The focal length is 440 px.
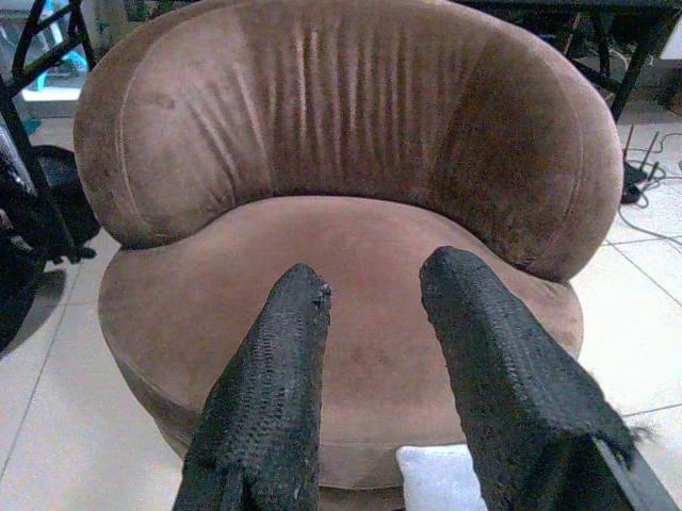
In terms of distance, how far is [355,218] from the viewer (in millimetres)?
816

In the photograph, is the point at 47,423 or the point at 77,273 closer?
the point at 47,423

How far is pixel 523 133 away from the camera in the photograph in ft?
2.319

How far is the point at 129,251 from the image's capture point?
73.9 centimetres

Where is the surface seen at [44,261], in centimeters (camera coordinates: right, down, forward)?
(-76.0, 1.6, 109.7)

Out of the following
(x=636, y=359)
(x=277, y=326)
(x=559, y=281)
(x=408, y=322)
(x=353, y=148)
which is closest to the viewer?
(x=277, y=326)

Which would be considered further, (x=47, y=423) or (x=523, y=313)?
(x=47, y=423)

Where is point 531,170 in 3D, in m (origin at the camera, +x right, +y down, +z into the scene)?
(0.298, -0.135, 0.693)

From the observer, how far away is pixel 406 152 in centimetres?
84.9

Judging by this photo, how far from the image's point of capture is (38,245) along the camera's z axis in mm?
1233

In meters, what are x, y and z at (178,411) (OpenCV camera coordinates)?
(-0.215, 0.202, 0.562)

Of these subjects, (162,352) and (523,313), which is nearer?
(523,313)

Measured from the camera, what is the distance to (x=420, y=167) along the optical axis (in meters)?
0.857

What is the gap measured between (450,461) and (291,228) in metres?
0.449

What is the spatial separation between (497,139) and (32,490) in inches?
40.80

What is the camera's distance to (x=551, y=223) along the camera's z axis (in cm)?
68.2

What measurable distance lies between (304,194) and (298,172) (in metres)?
0.048

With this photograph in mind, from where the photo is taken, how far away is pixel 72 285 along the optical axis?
3.891 feet

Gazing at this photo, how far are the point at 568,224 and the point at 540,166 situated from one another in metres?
0.099

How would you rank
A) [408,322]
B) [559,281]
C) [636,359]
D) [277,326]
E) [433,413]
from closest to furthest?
[277,326]
[433,413]
[408,322]
[559,281]
[636,359]

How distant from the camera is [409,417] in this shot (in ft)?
1.750

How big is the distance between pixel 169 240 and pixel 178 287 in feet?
0.443

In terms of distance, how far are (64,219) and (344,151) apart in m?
0.869
